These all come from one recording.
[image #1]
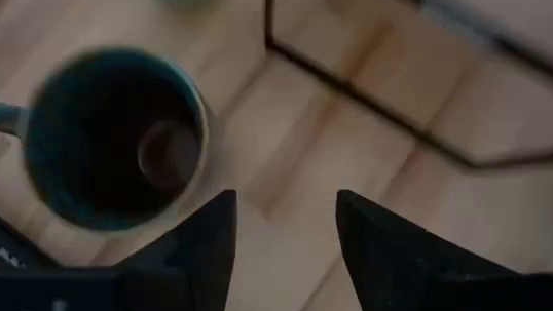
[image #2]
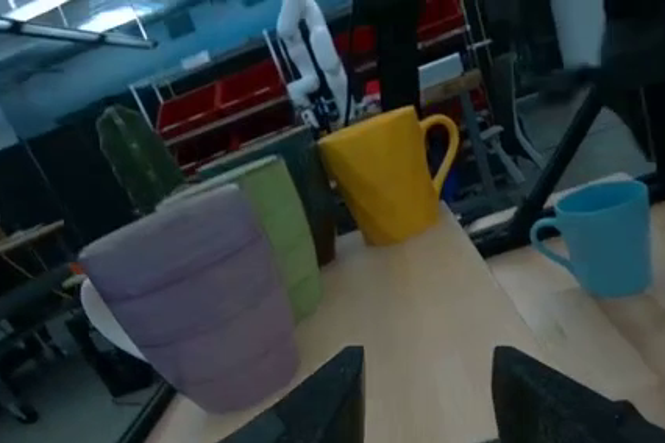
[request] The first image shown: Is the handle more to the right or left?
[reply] Left.
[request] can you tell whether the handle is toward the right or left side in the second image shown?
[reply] Right.
